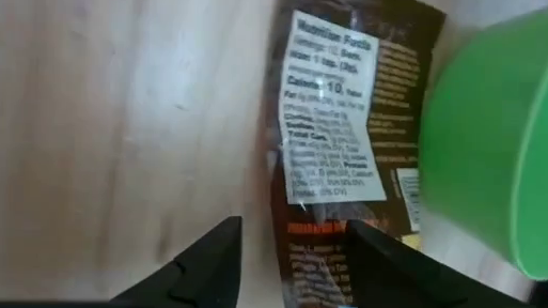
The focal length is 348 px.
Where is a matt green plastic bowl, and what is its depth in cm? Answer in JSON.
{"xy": [519, 140], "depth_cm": 11.0}
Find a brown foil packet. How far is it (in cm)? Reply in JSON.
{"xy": [350, 172], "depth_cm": 11.9}
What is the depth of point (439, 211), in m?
0.16
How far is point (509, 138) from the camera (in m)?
0.11
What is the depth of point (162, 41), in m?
0.09
